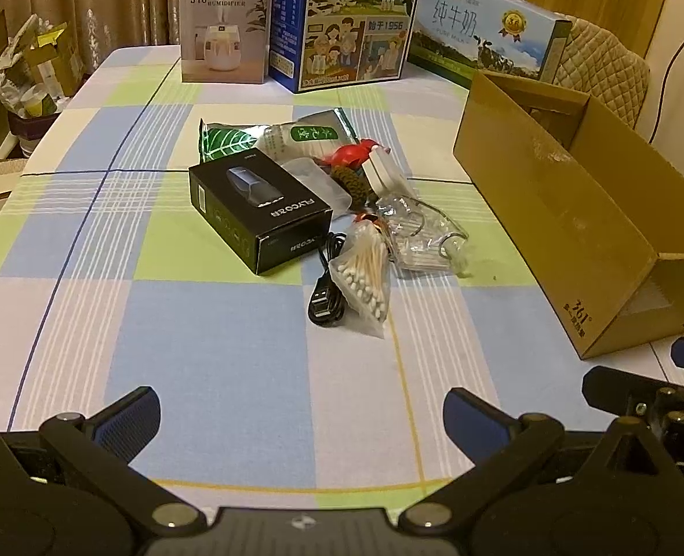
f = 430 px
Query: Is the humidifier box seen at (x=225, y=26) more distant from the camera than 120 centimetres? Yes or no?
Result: No.
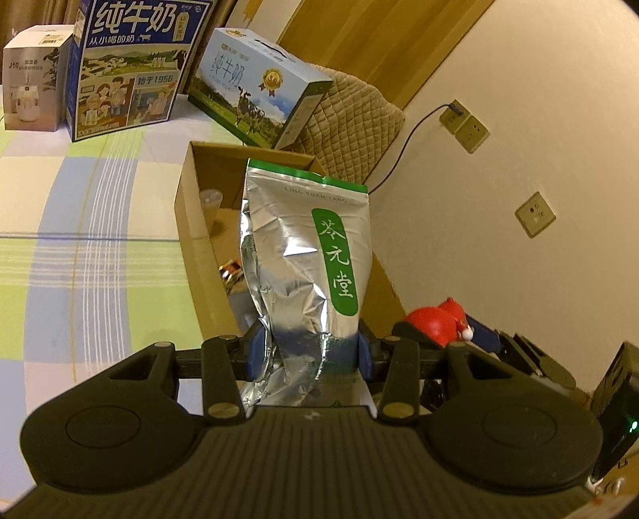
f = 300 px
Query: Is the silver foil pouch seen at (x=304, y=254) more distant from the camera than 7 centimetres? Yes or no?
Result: Yes.
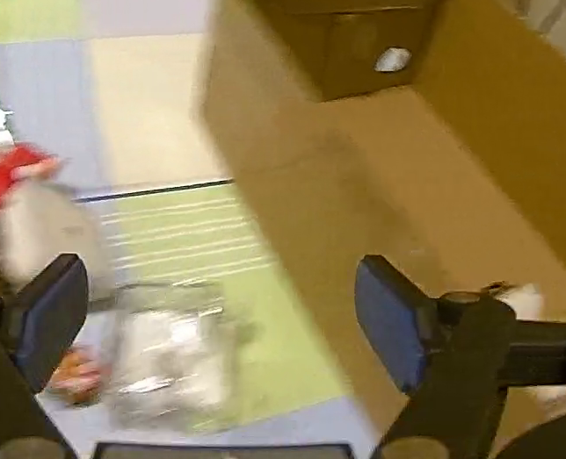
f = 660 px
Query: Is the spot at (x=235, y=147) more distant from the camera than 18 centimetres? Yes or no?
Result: Yes.
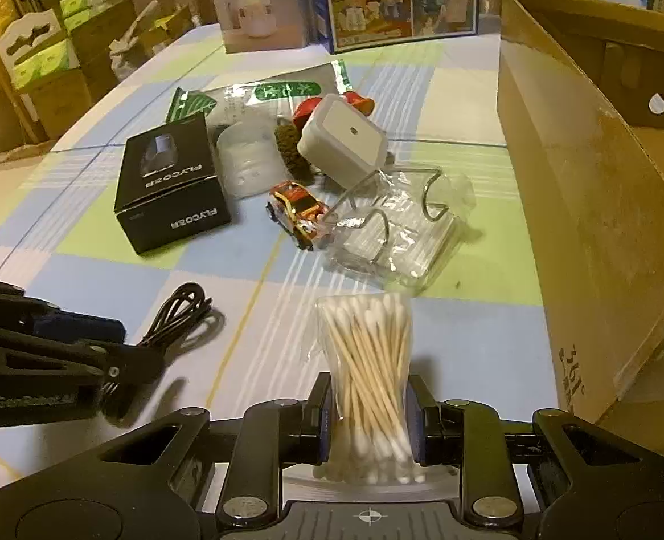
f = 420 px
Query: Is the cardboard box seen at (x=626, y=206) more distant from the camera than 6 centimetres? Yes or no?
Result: Yes.
